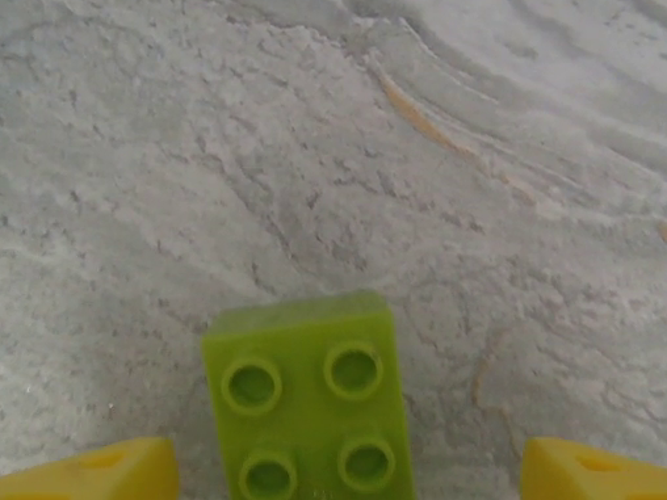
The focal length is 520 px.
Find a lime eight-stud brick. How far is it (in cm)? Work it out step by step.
Position in the image: (302, 373)
Edge pixels: (224, 459), (407, 437)
Apparent span = √((407 − 224)² + (459 − 437)²) = 184 px
Actual span ≈ 3.1 cm
Depth = focal length × actual span / apparent span = 520 × 3.1 / 184 = 8.8 cm
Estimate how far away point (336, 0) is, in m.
0.09
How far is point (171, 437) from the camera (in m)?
0.10
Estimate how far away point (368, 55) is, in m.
0.10
